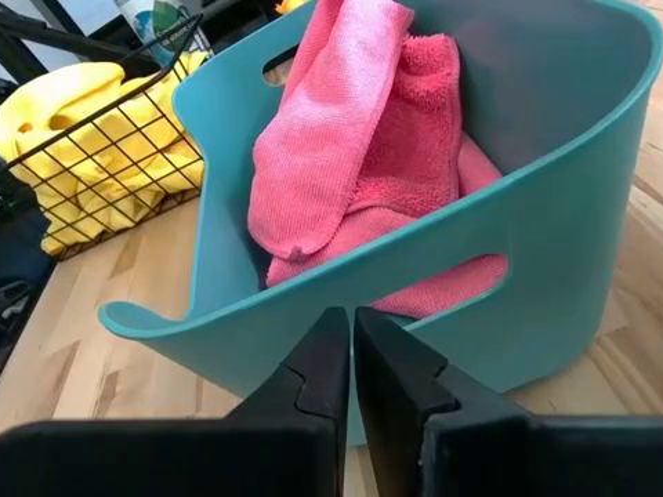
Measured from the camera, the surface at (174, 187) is eighteen inches away.
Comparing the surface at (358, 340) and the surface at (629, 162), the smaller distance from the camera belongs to the surface at (358, 340).
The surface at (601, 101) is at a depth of six inches.
